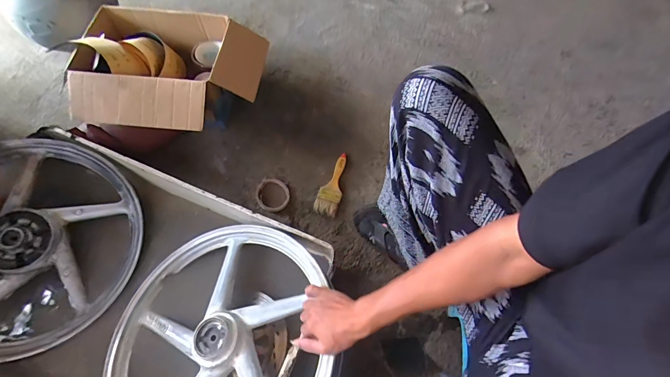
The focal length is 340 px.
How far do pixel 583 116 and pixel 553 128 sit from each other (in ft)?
0.64

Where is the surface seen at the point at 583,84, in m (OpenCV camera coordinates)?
(0.868, -0.365, 1.191)

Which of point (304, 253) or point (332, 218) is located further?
point (332, 218)

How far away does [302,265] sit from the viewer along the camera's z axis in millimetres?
665

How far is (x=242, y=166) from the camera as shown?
0.88 metres

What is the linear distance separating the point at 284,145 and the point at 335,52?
0.40m

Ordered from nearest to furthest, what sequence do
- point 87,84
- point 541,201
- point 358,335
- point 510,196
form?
1. point 541,201
2. point 510,196
3. point 358,335
4. point 87,84

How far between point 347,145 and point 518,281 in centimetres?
61.8

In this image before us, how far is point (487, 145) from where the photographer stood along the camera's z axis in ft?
1.44

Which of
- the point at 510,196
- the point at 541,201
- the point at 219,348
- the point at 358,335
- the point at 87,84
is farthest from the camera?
the point at 87,84

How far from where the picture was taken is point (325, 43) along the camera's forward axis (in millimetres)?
1088

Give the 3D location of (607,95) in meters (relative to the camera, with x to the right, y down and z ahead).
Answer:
(0.963, -0.329, 1.204)

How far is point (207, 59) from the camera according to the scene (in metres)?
0.94

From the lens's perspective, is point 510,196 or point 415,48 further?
point 415,48

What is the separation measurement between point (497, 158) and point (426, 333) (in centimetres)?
45.5

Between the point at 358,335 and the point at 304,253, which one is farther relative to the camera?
the point at 304,253

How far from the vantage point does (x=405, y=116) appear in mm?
457

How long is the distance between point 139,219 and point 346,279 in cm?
48.2

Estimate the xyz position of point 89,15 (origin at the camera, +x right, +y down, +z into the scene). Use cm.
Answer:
(-67.9, -47.8, 93.3)

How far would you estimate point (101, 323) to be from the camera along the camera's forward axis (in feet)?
2.24

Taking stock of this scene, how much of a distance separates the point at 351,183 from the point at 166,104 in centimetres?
48.1

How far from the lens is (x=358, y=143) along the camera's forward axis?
95.1cm

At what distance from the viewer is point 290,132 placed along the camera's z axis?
912 mm
